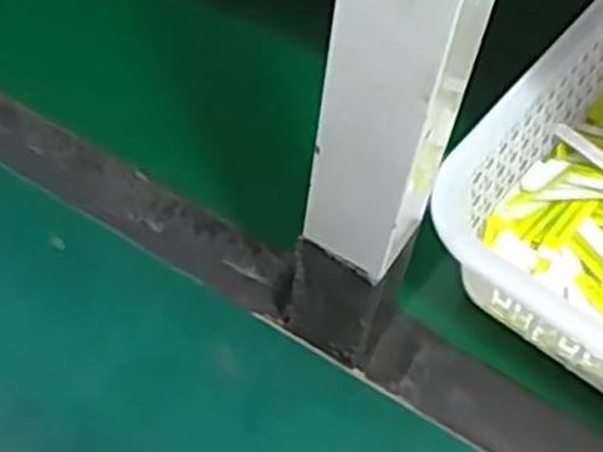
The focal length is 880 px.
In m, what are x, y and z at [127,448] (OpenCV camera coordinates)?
(-0.086, 0.109, 0.428)

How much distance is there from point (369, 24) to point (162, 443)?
0.804 feet

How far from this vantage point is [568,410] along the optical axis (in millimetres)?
454

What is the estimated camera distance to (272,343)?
471mm

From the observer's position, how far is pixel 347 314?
423 mm

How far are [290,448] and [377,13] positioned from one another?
0.245 m

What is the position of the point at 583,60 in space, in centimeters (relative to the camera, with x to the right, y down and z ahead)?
(16.1, -9.5, 52.0)

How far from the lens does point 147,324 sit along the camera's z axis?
464 millimetres

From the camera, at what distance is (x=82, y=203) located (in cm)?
51.0

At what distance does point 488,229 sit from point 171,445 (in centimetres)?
20.8

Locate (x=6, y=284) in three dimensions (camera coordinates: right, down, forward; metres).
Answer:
(-0.164, 0.033, 0.480)

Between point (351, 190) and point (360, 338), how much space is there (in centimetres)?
10.2

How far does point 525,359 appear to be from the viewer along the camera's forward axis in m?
0.471

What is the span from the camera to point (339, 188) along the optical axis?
0.357 metres

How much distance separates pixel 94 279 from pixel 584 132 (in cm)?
30.2

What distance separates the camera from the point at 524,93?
480 mm

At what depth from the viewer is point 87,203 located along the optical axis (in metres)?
0.511

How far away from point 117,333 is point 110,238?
0.064 metres
